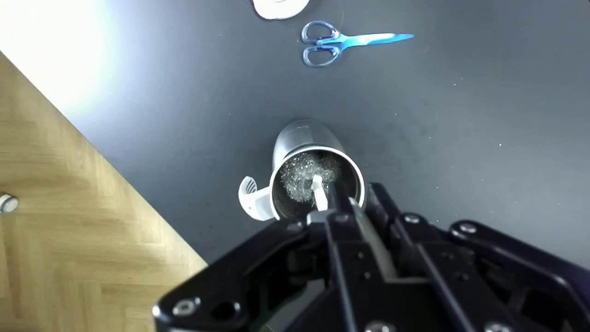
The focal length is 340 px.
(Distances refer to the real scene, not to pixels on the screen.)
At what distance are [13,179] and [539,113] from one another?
1655mm

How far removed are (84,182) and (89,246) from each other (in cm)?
26.9

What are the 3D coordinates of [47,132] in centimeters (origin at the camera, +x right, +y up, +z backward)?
(-92.2, 13.2, -125.2)

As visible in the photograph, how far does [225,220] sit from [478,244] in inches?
18.71

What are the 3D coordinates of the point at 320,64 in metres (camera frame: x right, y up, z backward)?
(0.034, 0.151, -0.496)

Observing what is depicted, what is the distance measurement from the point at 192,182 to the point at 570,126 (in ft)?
1.947

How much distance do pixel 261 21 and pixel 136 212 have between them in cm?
109.6

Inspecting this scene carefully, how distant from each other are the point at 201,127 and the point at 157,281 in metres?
1.118

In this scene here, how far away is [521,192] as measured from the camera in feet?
1.785

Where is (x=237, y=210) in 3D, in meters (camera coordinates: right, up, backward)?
(-0.096, -0.069, -0.546)

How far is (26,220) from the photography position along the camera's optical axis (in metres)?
1.336

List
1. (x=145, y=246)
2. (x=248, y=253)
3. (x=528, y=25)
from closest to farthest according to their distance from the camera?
1. (x=248, y=253)
2. (x=528, y=25)
3. (x=145, y=246)

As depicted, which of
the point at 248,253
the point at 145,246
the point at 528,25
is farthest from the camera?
the point at 145,246

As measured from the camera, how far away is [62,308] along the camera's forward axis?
1.424 meters

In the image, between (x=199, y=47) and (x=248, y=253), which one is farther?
(x=199, y=47)

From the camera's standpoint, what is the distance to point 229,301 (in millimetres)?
86

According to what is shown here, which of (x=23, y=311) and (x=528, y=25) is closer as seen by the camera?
(x=528, y=25)

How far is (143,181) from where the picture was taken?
1.754 feet

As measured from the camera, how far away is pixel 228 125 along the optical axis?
1.692 feet

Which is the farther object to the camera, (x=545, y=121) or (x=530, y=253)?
(x=545, y=121)

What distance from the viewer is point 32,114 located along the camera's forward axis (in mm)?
1236

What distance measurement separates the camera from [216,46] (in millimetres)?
491

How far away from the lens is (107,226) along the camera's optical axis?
1343 millimetres
